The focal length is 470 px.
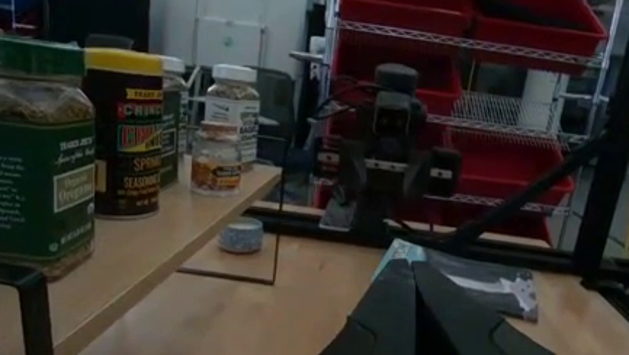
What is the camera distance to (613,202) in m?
0.663

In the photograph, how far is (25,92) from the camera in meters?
0.220

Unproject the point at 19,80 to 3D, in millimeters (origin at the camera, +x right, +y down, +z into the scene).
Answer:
(-127, -41, 223)

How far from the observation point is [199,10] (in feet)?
12.166

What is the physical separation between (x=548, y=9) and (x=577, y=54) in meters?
0.198

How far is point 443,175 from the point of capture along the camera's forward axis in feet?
1.900

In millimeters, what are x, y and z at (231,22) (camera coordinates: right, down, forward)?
(-608, -1161, 3709)

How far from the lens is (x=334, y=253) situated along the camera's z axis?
0.699 meters

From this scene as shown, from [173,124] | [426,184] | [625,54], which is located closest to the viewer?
[173,124]

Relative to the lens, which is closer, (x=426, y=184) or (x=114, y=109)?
(x=114, y=109)

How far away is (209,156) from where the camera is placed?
40.4 cm

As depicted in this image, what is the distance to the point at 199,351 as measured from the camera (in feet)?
1.412

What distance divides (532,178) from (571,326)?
1598 millimetres

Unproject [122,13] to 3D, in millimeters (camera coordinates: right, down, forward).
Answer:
(-1170, -1006, 3119)

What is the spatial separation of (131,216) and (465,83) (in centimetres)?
205.8

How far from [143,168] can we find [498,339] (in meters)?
0.298

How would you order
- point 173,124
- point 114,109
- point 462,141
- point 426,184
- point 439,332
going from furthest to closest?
point 462,141 > point 426,184 > point 173,124 > point 114,109 > point 439,332

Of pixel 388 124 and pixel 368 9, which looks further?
pixel 368 9

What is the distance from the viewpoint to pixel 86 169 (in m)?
0.245

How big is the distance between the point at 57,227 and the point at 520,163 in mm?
2072

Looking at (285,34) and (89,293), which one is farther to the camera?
(285,34)

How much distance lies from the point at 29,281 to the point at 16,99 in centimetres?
9.4

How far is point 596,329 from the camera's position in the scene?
1.737 feet
